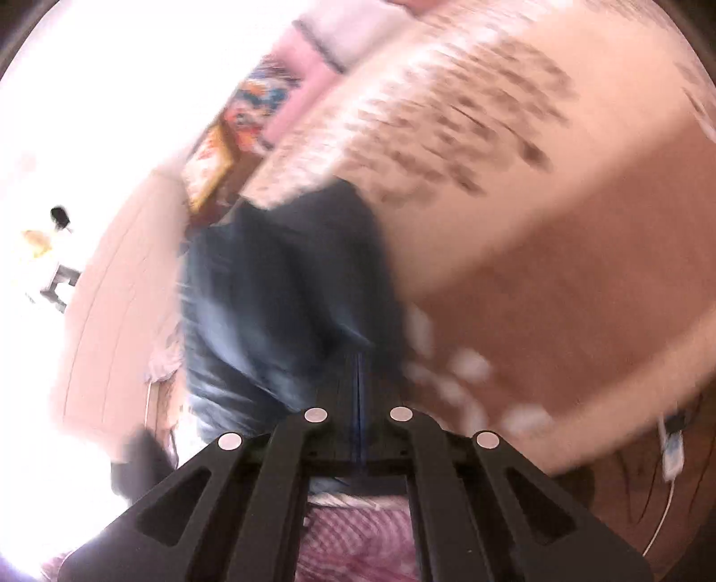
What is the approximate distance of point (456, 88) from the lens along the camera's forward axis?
0.311 m

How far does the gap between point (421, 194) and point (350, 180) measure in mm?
162

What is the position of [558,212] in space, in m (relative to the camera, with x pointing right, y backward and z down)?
(0.163, -0.174, -0.065)

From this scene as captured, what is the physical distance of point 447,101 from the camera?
1.036ft

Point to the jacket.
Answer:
(286,291)

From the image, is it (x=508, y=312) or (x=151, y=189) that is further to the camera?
(x=151, y=189)

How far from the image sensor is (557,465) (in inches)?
4.80

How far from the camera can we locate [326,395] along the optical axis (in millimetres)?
91

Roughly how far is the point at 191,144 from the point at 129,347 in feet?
4.114

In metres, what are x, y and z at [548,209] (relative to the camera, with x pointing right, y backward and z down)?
(0.158, -0.182, -0.069)

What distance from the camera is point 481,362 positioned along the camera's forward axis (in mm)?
192

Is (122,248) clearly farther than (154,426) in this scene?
Yes

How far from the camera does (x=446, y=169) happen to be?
0.277 meters

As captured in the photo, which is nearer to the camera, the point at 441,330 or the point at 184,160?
the point at 441,330

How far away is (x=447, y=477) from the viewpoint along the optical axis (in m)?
0.054

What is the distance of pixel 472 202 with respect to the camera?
241mm

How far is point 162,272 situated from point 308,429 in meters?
1.582

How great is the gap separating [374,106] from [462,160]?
1.035ft
